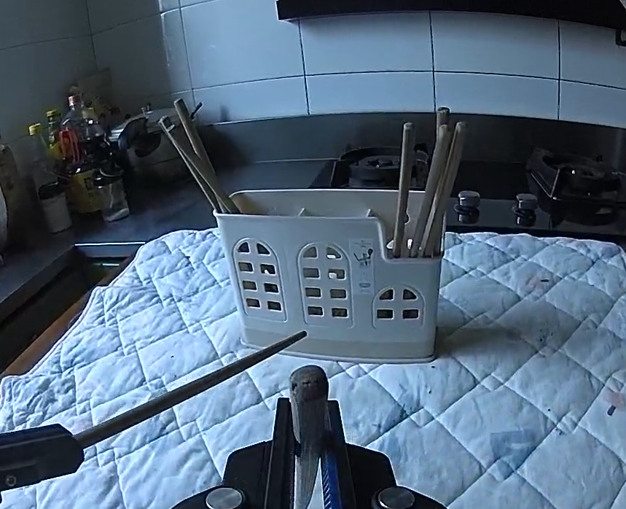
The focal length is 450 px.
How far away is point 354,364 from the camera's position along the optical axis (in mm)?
407

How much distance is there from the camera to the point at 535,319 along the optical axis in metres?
0.43

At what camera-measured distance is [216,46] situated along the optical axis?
3.680ft

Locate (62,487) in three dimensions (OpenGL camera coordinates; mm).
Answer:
(-203, -183, -284)

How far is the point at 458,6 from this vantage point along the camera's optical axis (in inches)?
34.98

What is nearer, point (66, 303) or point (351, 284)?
point (351, 284)

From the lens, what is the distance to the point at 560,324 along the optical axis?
41.9 centimetres

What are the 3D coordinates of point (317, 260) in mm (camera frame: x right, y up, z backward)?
(4, -5, -370)

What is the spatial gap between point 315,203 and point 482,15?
0.86 m

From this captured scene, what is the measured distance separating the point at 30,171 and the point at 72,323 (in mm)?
660

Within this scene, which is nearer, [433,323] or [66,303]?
[433,323]

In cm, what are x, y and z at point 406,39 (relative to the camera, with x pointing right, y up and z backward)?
(23.2, 53.8, -101.3)

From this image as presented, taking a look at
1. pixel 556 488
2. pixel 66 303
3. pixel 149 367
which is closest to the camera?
pixel 556 488

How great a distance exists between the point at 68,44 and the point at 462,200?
115.0cm

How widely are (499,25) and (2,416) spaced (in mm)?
1213

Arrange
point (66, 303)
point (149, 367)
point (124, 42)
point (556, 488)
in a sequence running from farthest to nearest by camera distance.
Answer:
point (124, 42) → point (66, 303) → point (149, 367) → point (556, 488)

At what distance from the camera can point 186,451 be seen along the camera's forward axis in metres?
0.32

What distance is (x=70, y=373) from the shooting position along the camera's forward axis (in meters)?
0.42

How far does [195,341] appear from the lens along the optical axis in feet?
1.50

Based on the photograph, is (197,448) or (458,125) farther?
(197,448)

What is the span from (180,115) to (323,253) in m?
0.16

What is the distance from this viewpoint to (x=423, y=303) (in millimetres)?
373

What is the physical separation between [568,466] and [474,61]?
991 mm
